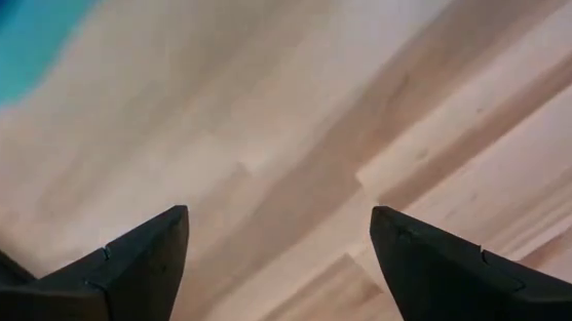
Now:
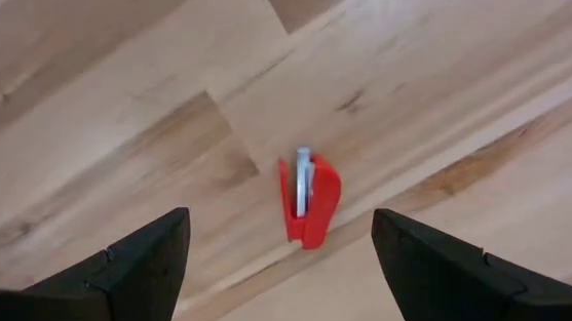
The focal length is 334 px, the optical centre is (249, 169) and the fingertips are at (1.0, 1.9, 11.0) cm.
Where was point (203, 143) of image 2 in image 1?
[348, 280]
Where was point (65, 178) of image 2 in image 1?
[270, 310]
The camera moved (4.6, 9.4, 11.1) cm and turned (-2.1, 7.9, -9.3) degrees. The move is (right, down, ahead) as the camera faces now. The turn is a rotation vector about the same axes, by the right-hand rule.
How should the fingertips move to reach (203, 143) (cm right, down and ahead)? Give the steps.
Match in image 1: (348, 280)
Lens distortion: small
With the camera's turn undone = (348, 280) rotated by (2.1, -7.9, 9.3) degrees = (282, 274)
Shift in y = 274 − 143 = 131 px
Pixels from centre = 274 − 169 = 105 px
Depth = (focal length × move down − pixels from centre × move ahead) ÷ shift = (334 × 9.4 − 105 × 11.1) ÷ 131 = (3139.6 − 1165.5) ÷ 131 = 1974.1 ÷ 131 = 15.1 cm
Right of the camera = (x − centre x) × depth ÷ focal length = (203 − 249) × 15.1 ÷ 334 = -2.1 cm
Down from the camera = (y − centre y) × depth ÷ focal length = (143 − 169) × 15.1 ÷ 334 = -1.2 cm
Offset = (right, down, depth) − fingertips = (-2.1, -1.2, 15.1) − (1.0, 1.9, 11.0) = (-3.1, -3.1, 4.1) cm
Would closing now pinch that exact spot? no
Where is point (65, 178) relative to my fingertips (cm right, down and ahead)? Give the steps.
Match in image 1: (270, 310)
Lens distortion: small
With the camera's turn undone = (270, 310) rotated by (2.1, -7.9, 9.3) degrees = (202, 294)
Shift in x = 202 − 65 = 137 px
Pixels from centre = 202 − 249 = -47 px
Depth = (focal length × move right − pixels from centre × move ahead) ÷ shift = (334 × 4.6 − (-47) × 11.1) ÷ 137 = (1536.4 − (-521.7)) ÷ 137 = 2058.1 ÷ 137 = 15.0 cm
Right of the camera = (x − centre x) × depth ÷ focal length = (65 − 249) × 15.0 ÷ 334 = -8.3 cm
Down from the camera = (y − centre y) × depth ÷ focal length = (178 − 169) × 15.0 ÷ 334 = 0.4 cm
Offset = (right, down, depth) − fingertips = (-8.3, 0.4, 15.0) − (1.0, 1.9, 11.0) = (-9.3, -1.5, 4.0) cm
Would closing now pinch that exact spot? no
